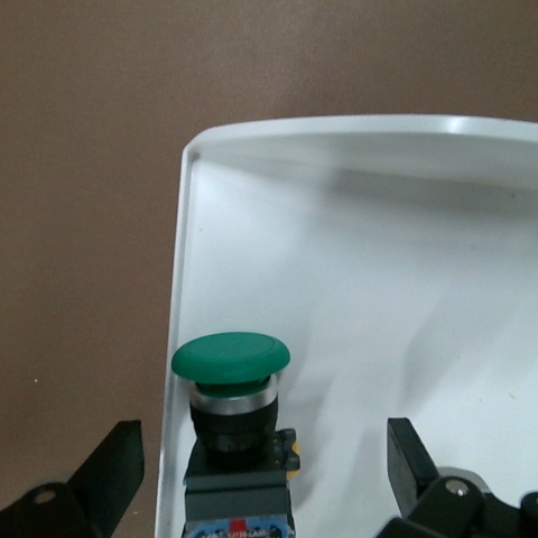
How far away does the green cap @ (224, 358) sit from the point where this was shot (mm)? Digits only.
133
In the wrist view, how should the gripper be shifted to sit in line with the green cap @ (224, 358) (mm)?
left: 10 / up: 36
